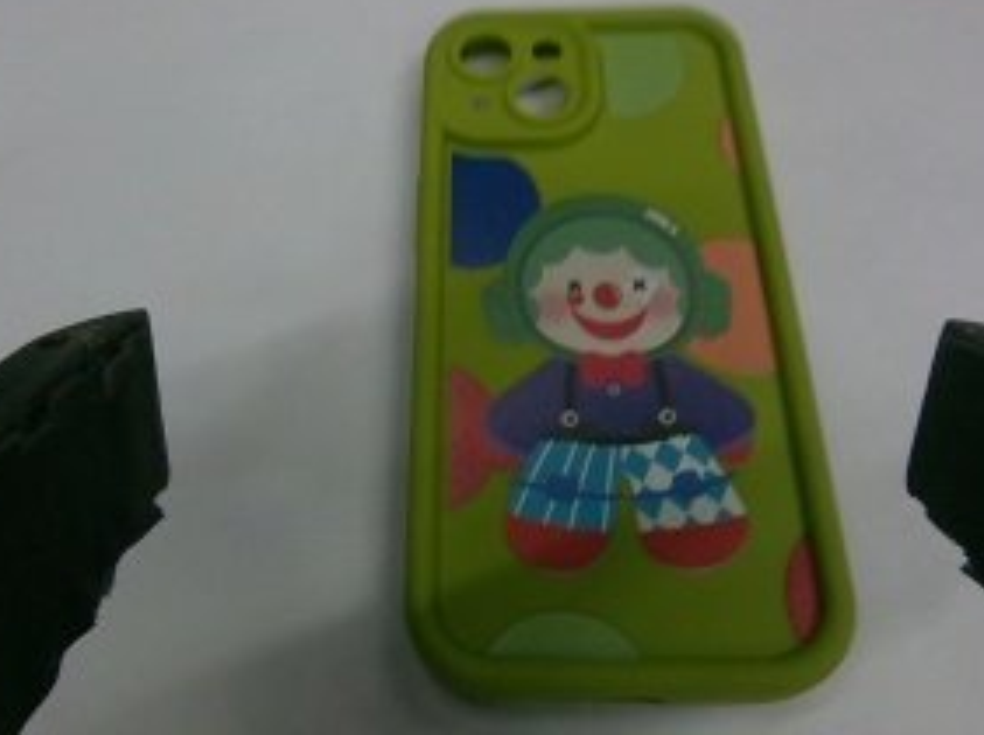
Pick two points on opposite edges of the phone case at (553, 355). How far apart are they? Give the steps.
Actual size ≈ 7.4 cm
Endpoints: (418, 355), (803, 355)
Size in pixels = 803 − 418 = 385 px
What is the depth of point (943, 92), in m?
0.184
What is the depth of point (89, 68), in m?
0.199
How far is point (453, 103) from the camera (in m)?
0.174
